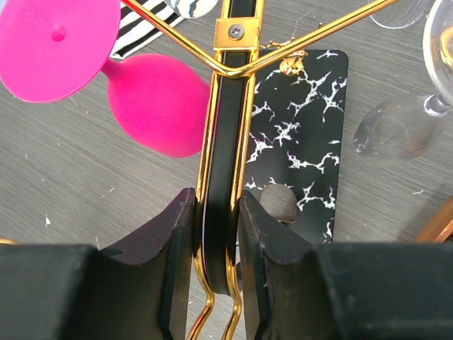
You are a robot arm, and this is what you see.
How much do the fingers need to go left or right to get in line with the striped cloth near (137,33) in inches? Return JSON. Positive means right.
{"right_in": -5.0}
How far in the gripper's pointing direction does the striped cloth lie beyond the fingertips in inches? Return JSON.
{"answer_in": 14.5}
